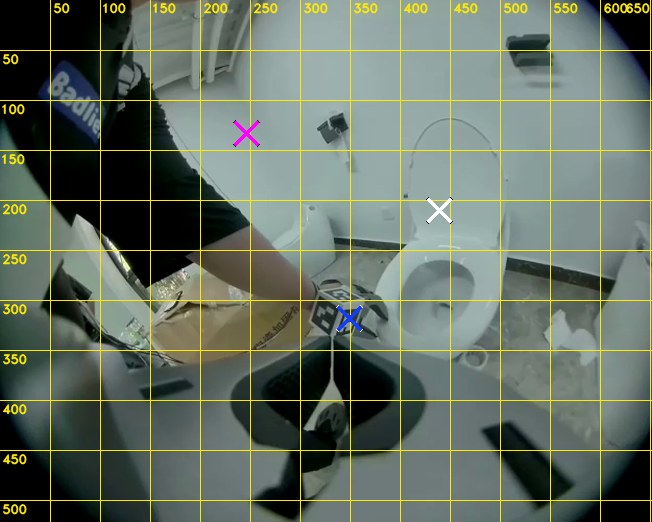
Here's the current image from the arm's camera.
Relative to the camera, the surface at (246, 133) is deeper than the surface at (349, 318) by 1046 mm.
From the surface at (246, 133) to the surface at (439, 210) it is 1926 mm.
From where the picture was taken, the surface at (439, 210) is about 502 mm away.
